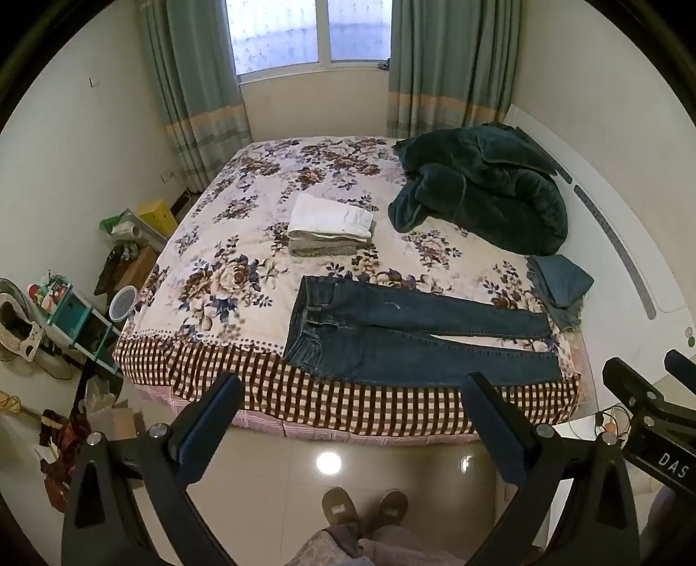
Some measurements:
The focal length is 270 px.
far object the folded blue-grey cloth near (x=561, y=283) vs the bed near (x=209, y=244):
The bed.
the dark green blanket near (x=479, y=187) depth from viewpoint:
0.96 meters.
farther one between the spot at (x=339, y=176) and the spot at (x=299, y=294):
The spot at (x=339, y=176).
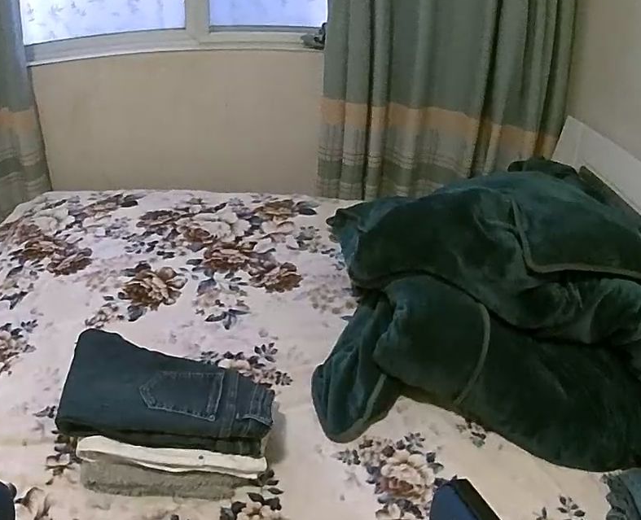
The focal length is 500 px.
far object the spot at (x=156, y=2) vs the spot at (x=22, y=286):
The spot at (x=156, y=2).
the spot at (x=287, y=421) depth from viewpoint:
0.88 meters.
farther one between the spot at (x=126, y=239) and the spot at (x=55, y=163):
The spot at (x=55, y=163).
